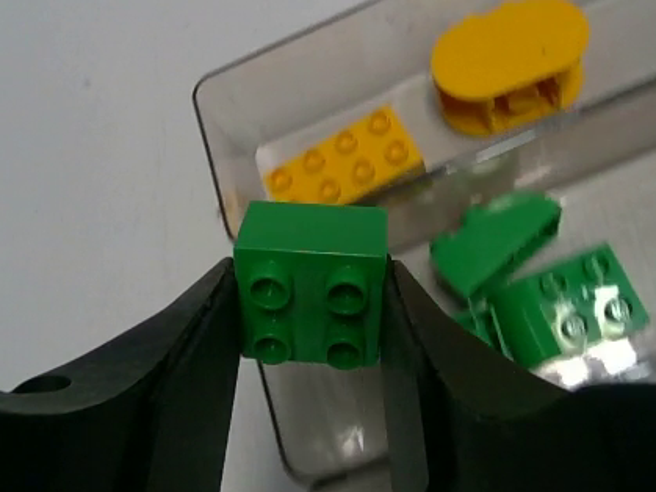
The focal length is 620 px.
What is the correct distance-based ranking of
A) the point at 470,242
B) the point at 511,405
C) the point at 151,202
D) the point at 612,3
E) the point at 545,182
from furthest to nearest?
the point at 151,202
the point at 612,3
the point at 545,182
the point at 470,242
the point at 511,405

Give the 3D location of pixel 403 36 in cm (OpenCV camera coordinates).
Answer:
(3.2, -8.9, 25.6)

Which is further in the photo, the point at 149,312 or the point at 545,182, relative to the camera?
the point at 149,312

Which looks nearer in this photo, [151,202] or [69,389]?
[69,389]

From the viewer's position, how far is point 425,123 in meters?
0.276

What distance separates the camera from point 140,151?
0.316 metres

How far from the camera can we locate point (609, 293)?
0.212m

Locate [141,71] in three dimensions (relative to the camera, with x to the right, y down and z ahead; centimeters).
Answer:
(-10.2, -9.6, 33.2)

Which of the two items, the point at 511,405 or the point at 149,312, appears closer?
the point at 511,405

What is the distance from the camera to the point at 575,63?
0.231 meters

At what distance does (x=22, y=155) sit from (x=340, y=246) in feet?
0.901

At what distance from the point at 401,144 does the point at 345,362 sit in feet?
0.434

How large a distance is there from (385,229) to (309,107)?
0.544 feet

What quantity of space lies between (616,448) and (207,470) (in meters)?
0.088

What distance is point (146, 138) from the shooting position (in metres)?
0.317

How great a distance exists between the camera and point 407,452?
0.091 m

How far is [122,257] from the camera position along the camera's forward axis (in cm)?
30.0

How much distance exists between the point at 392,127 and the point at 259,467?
0.149 m

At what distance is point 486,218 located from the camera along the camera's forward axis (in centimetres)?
22.0

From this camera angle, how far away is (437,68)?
0.801 ft

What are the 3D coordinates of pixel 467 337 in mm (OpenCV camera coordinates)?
(22, 14, 98)

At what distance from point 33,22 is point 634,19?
0.336 metres

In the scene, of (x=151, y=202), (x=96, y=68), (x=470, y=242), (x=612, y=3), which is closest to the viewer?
(x=470, y=242)
